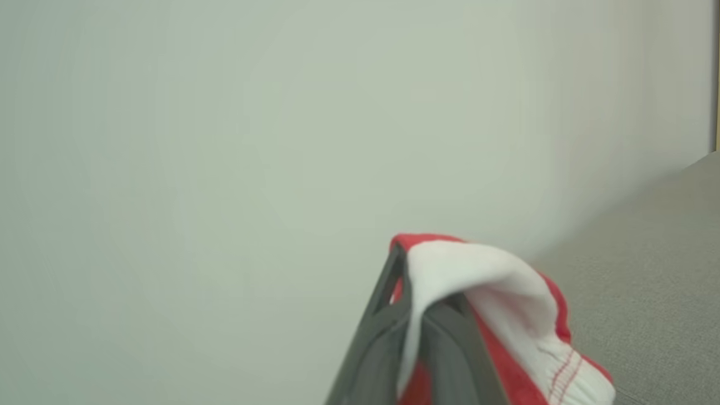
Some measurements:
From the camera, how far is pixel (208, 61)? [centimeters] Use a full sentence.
The camera sees pixel (208, 61) at a depth of 53.6 centimeters.

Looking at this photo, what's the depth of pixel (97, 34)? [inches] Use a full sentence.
Measured from the camera, pixel (97, 34) is 18.8 inches away.

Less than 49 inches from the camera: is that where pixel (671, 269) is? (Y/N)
Y

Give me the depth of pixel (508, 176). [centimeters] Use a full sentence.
Relative to the camera, pixel (508, 176) sits at a depth of 81.9 centimeters.

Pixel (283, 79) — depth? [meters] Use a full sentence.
The depth of pixel (283, 79) is 0.584 meters.

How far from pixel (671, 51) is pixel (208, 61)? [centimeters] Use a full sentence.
Measured in 3D, the distance from pixel (208, 61) to pixel (671, 51) is 127.5 centimeters.

